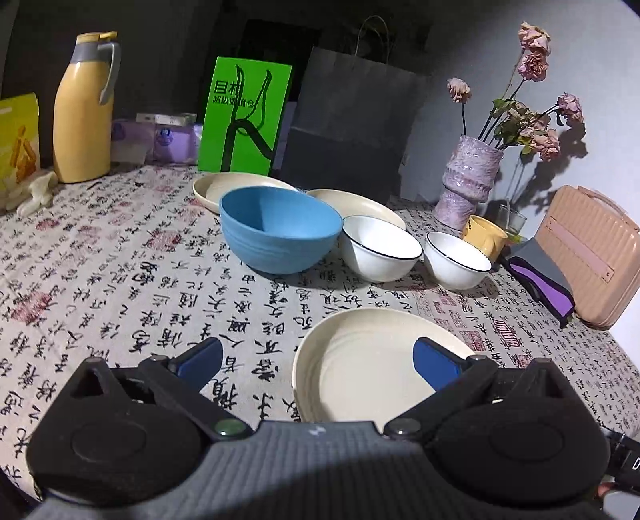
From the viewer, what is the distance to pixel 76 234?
1.037 feet

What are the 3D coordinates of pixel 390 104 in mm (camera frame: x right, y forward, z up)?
(155, 562, 348)

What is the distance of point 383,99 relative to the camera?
0.559 meters

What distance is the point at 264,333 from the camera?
277 millimetres

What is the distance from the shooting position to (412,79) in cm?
52.8

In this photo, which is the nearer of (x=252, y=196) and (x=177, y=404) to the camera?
(x=177, y=404)

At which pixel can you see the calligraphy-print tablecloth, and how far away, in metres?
[120,280], 0.277 metres

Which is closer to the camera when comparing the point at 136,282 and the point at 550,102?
the point at 136,282

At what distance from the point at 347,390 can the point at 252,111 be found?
1.899 feet

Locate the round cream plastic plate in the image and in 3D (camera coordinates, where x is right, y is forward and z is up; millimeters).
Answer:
[372,368], at (51, 268, -95)

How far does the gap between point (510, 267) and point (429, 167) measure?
50.34 inches

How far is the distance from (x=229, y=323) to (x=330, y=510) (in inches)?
10.02

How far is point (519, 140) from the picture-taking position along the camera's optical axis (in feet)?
1.815

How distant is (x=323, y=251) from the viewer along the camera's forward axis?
0.334 metres

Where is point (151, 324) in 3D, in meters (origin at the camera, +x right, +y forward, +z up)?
(-0.154, 0.243, -0.053)

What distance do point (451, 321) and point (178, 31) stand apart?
3073 millimetres

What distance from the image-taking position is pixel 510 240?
2.335 feet

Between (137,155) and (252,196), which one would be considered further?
(137,155)

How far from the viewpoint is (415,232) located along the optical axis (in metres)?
0.622
